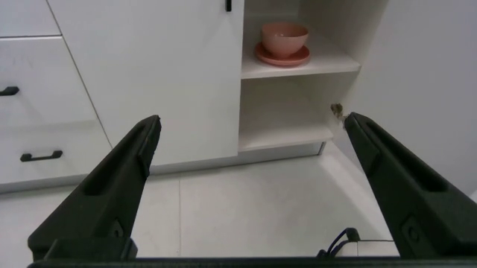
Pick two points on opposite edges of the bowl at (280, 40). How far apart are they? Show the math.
Actual size: about 12.2 cm
Opposite edges: (261, 40), (305, 40)
Size in the image = 305 - 261 = 44 px
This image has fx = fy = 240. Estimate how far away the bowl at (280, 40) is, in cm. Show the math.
Depth = focal length * actual size / size in the image = 240 * 12.2 / 44 = 66.5 cm
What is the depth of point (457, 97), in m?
0.480
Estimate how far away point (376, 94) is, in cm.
66.9
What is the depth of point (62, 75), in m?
0.546
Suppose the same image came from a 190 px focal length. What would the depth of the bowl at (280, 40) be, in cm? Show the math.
Depth = focal length * actual size / size in the image = 190 * 12.2 / 44 = 52.7 cm
